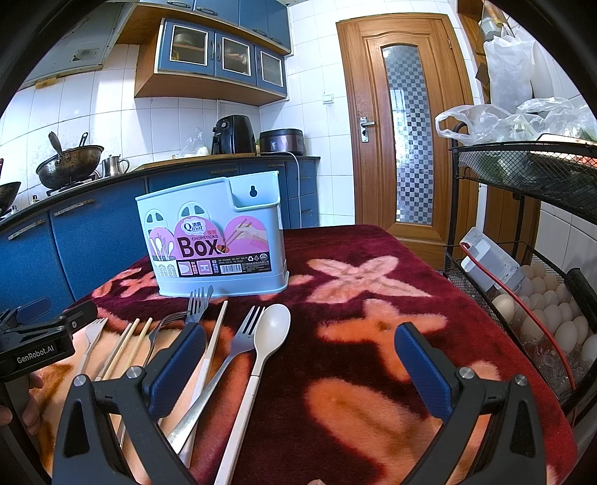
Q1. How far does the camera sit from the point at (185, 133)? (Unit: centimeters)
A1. 116.7 cm or so.

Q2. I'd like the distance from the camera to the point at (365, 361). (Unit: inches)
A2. It's roughly 5.7 in from the lens.

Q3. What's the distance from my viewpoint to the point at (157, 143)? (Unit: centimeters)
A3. I'd say 102.6 cm.

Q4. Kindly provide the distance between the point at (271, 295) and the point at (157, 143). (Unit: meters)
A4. That's roughly 1.320 m.

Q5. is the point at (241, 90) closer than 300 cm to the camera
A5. yes

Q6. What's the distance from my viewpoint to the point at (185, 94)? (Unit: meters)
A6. Depth: 1.034 m.

